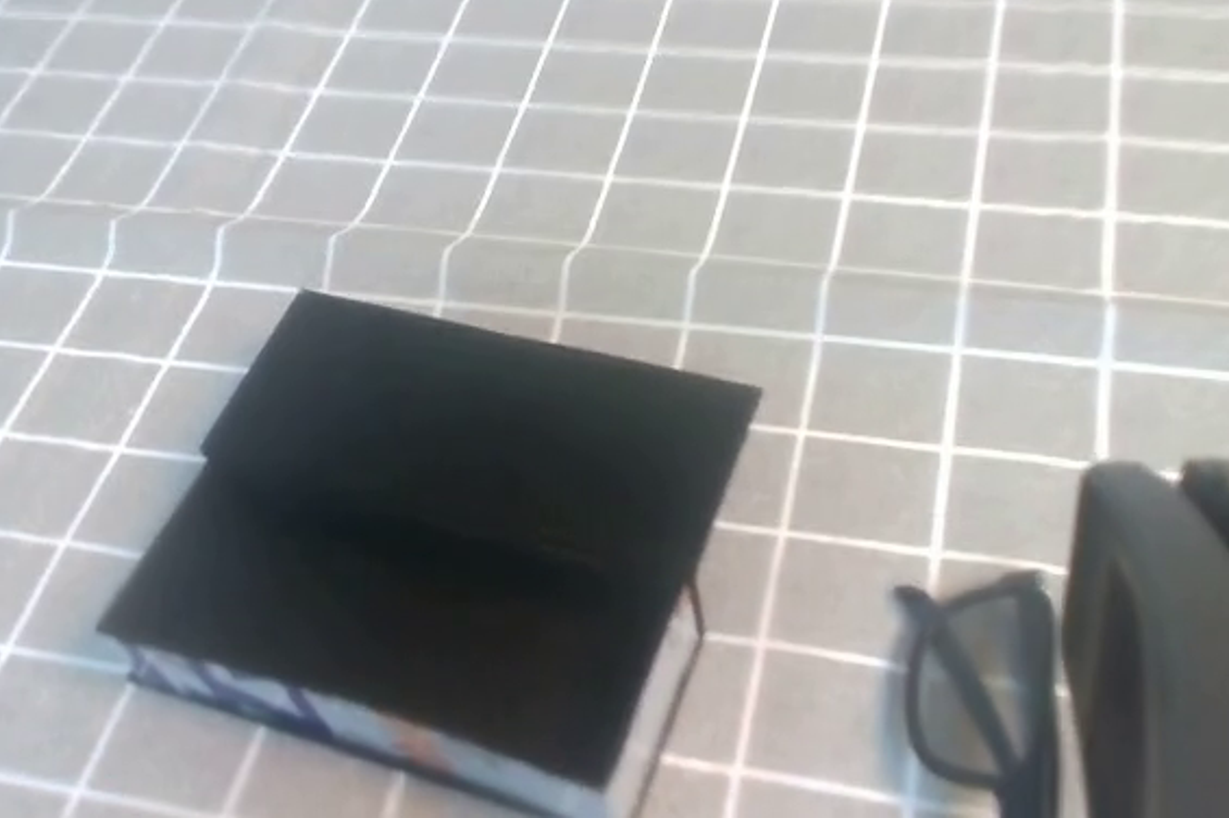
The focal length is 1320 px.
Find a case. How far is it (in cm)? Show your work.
Position in the image: (442, 516)
Edge pixels: (203, 454), (704, 623)
Apparent span = √((704 - 203)² + (623 - 454)²) = 529 px
Physical span ≈ 16.8 cm
Depth = focal length × physical span / apparent span = 1320 × 16.8 / 529 = 41.9 cm
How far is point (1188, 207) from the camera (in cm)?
49.6
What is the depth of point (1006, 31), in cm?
57.1
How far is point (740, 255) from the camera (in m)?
0.509
